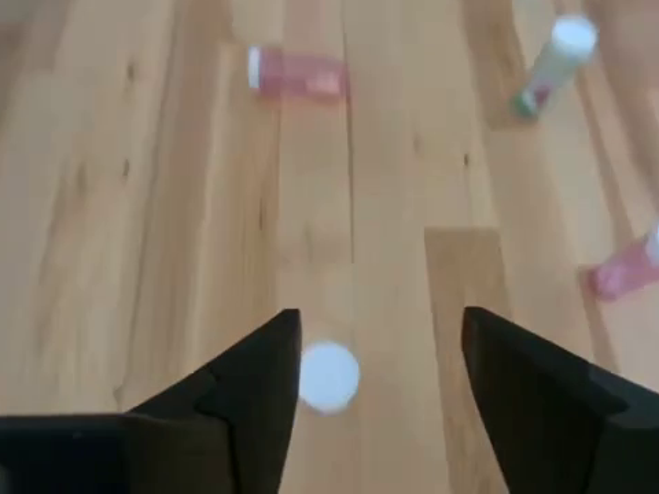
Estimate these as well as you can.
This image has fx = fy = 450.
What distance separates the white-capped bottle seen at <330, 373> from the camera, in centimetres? 17.3 centimeters
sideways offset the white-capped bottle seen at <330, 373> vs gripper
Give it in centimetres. left: 1.4 centimeters
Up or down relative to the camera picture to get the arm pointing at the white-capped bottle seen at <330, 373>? down
